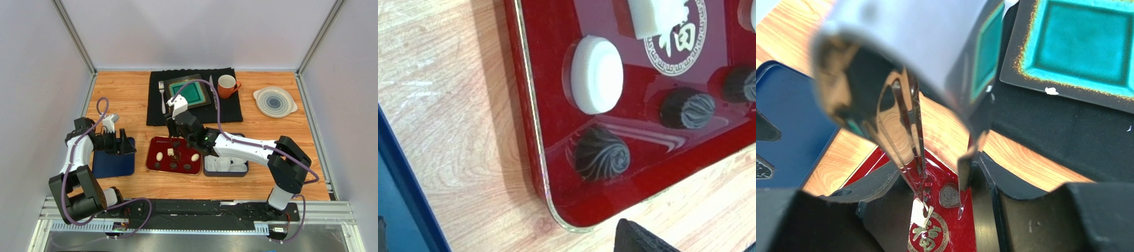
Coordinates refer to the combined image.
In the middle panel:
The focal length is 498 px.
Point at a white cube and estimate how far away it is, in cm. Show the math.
Location: (655, 4)
Endpoints: (631, 15), (684, 3)
Size in the image = sqrt((684 - 631)**2 + (15 - 3)**2) = 54 px
Actual size ~ 3.0 cm
Depth = focal length * actual size / size in the image = 498 * 3.0 / 54 = 27.7 cm
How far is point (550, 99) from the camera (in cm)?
24.8
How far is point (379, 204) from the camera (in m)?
0.209
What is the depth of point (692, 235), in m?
0.341
